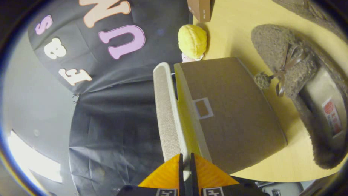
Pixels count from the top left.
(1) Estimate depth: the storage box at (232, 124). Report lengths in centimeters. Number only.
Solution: 17.7
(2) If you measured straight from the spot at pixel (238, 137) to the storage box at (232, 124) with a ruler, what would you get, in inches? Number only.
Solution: 1.1
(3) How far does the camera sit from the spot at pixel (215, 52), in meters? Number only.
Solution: 0.424
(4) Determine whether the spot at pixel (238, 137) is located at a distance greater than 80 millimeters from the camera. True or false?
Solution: True
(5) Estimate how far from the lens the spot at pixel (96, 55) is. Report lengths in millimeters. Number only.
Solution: 790
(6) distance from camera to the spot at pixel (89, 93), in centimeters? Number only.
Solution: 112.3
